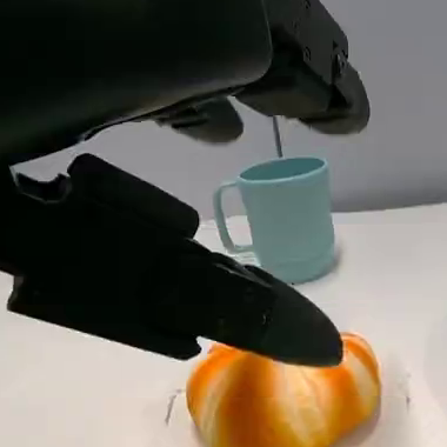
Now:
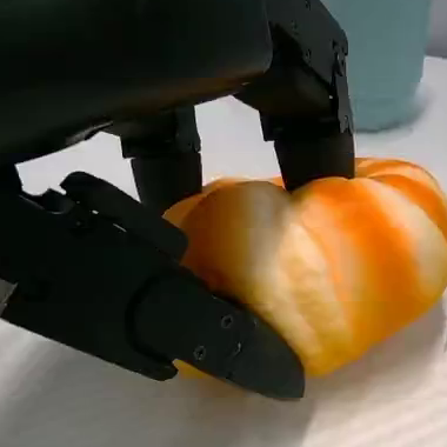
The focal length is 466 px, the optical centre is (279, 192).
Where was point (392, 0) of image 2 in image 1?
[312, 203]
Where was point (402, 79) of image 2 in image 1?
[327, 246]
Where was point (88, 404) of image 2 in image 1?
out of view
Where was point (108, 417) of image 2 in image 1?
out of view
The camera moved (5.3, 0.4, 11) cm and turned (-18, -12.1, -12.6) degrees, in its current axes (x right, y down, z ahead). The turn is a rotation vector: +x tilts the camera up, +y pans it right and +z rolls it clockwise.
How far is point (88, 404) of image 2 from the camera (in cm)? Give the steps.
Same point in image 1: out of view, so can't triangulate
Depth ≈ 13.5 cm
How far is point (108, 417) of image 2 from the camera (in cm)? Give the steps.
Same point in image 1: out of view, so can't triangulate
Depth ≈ 13.1 cm
